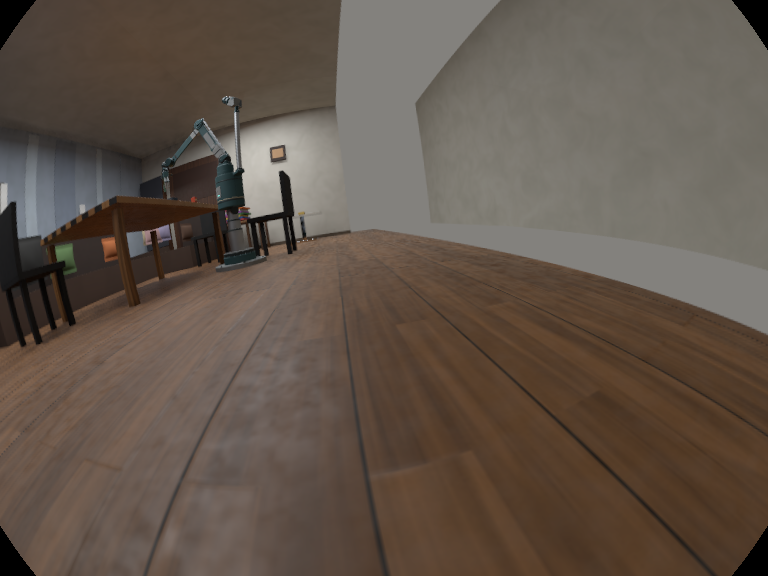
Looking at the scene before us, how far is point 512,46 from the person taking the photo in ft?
6.612

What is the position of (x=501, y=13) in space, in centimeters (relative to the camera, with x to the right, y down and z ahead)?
(142.6, -333.2, 185.9)

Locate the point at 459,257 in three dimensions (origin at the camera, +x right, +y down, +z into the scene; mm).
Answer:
(407, -164, 1423)

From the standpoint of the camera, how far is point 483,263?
47.55 inches

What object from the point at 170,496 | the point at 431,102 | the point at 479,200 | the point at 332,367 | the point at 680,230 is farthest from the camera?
the point at 431,102

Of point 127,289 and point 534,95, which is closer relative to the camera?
point 127,289

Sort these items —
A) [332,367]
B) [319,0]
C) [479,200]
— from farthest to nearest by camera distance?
[479,200]
[319,0]
[332,367]

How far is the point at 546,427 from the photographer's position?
0.261m

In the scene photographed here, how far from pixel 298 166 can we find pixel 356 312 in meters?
5.552

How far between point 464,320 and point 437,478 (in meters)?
0.429

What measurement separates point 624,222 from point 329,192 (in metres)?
5.302

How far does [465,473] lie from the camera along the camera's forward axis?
0.752ft

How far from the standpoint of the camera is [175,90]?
258.7 centimetres

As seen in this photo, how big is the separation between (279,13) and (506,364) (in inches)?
153.03

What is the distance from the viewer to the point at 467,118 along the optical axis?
353.4 cm

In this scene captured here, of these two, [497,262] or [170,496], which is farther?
[497,262]

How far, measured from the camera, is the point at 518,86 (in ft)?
7.364

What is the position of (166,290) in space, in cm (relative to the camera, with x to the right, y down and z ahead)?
(-181.6, 2.1, 176.7)

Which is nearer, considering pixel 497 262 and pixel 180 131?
pixel 497 262

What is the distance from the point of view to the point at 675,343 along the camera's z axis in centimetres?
30.8

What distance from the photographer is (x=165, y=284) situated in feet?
7.209

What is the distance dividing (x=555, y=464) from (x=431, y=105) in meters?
5.951

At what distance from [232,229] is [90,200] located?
169.24 inches
